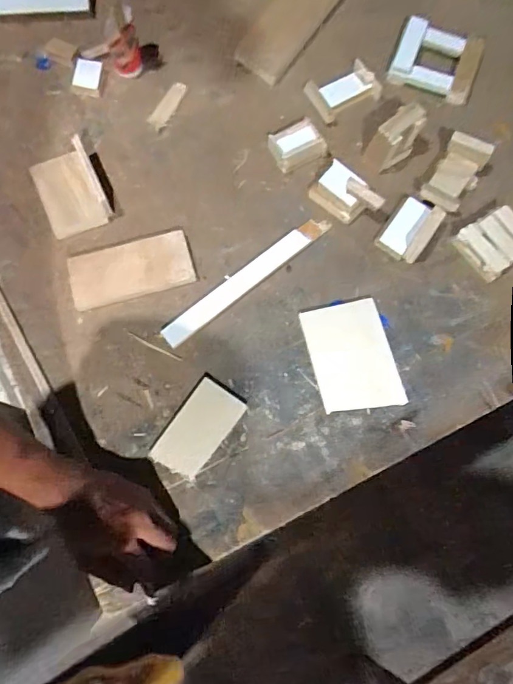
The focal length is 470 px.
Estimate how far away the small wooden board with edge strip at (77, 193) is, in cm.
63.0
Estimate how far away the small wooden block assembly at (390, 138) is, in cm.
63.8
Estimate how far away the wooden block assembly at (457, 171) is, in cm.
64.3
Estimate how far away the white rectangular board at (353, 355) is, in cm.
59.2
